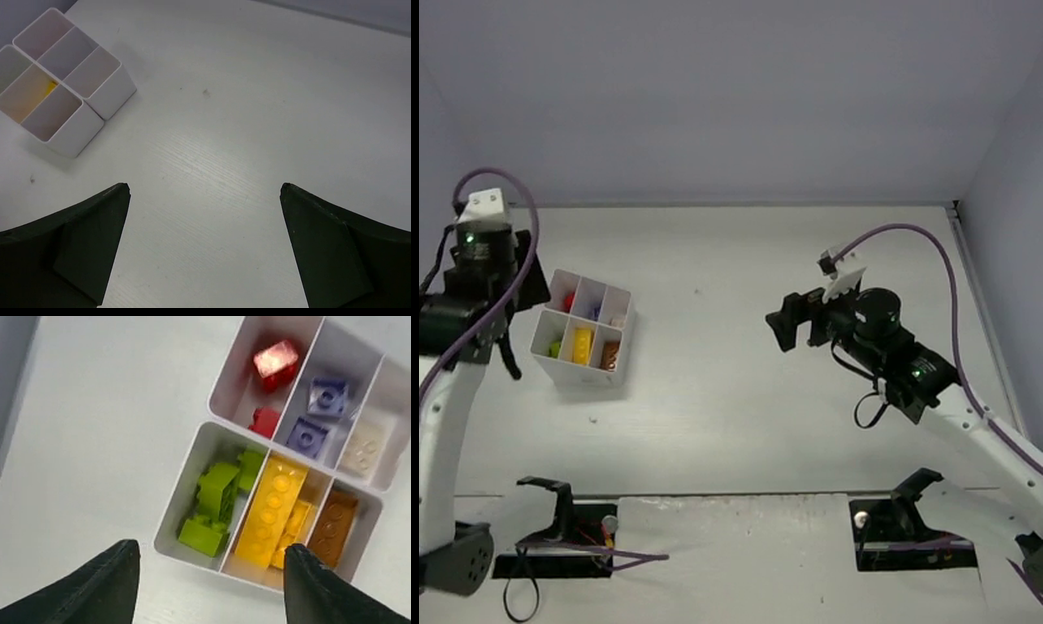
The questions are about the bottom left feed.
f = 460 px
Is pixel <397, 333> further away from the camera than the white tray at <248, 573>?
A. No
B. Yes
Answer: B
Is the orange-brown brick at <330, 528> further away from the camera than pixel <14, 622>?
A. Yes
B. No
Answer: A
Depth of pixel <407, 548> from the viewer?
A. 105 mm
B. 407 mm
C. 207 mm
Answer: B
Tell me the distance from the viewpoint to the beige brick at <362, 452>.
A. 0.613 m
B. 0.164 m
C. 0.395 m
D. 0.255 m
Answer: C
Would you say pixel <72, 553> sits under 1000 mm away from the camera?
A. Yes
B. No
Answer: A
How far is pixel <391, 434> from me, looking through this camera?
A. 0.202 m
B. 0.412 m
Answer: B
